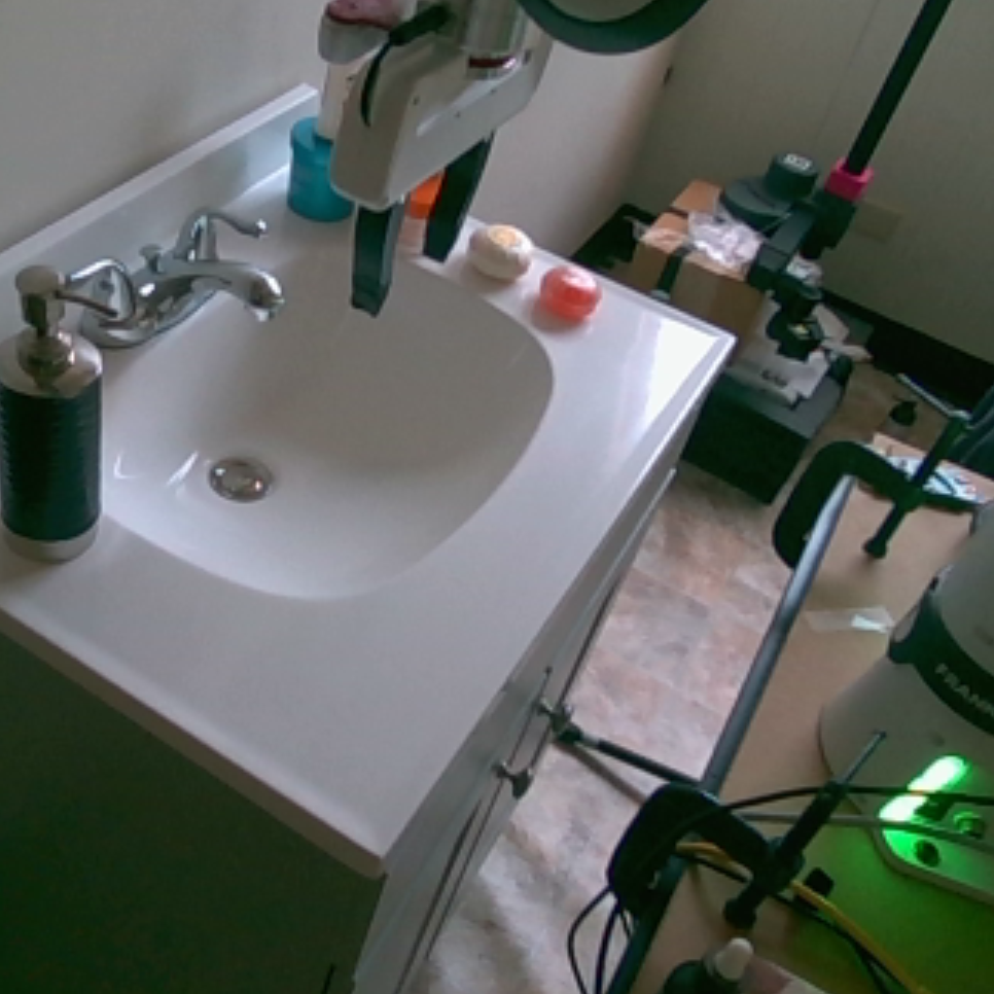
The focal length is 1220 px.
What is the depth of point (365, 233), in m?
0.723
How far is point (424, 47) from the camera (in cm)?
64.7
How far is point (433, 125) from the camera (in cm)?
67.2
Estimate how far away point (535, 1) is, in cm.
53.2
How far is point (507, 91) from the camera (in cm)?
73.9
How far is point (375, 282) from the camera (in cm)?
74.5
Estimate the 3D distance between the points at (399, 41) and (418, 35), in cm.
1.9
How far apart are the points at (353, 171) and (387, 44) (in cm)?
6.9
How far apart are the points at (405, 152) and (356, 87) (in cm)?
4.6
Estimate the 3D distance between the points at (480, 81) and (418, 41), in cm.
7.8
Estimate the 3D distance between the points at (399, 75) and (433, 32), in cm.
3.8
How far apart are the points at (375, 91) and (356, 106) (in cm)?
1.2
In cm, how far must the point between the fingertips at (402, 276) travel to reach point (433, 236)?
4.2
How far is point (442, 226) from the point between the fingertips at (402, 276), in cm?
4.6
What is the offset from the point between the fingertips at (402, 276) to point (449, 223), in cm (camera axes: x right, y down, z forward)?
3.1, -3.6, 0.8
